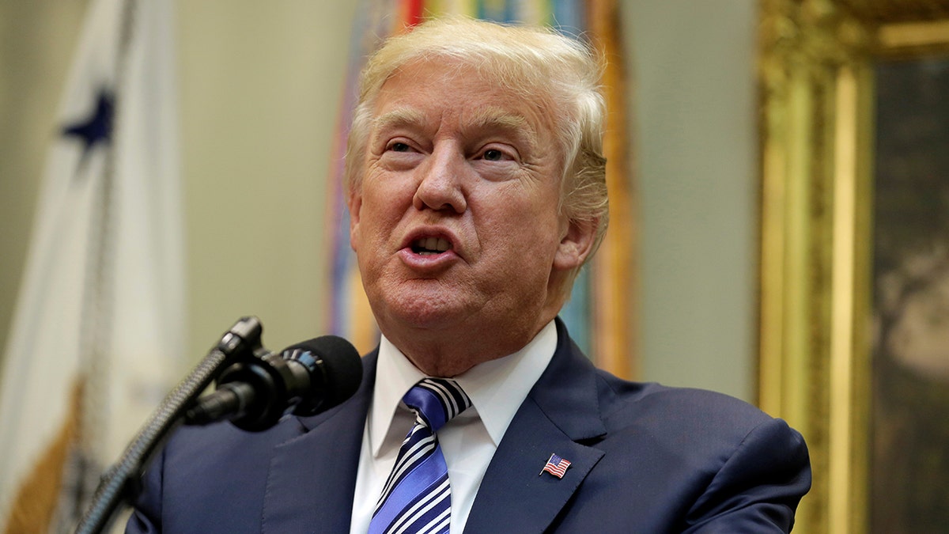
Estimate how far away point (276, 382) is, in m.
2.66
